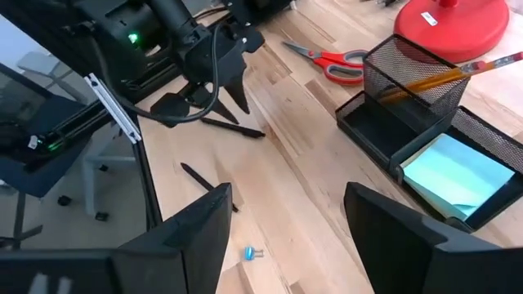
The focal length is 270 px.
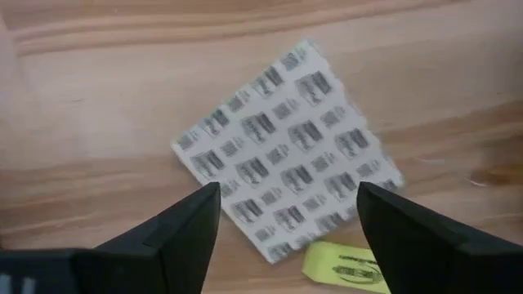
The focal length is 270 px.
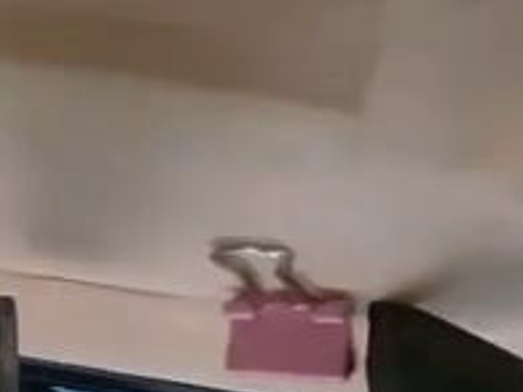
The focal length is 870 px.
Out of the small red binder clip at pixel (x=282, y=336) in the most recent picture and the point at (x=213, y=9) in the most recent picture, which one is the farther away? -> the small red binder clip at pixel (x=282, y=336) in the most recent picture
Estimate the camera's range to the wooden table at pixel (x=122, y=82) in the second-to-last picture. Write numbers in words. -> five inches
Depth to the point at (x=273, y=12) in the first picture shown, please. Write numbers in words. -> twenty-three inches
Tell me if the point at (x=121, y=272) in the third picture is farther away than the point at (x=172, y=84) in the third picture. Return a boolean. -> true
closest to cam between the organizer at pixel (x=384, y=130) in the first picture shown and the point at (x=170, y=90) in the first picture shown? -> the organizer at pixel (x=384, y=130) in the first picture shown
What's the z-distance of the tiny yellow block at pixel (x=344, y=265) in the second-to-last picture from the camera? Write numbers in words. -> five inches
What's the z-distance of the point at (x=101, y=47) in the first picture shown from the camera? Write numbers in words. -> ten inches
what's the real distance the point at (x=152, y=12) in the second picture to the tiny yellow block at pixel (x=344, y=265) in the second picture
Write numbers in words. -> six inches
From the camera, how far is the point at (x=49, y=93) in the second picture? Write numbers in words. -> five inches
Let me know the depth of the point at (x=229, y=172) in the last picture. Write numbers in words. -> four inches
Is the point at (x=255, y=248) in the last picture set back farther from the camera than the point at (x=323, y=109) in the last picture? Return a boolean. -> true
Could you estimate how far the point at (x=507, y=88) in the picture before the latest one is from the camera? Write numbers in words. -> four inches
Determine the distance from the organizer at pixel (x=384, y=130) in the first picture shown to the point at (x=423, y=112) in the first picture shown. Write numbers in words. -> three inches
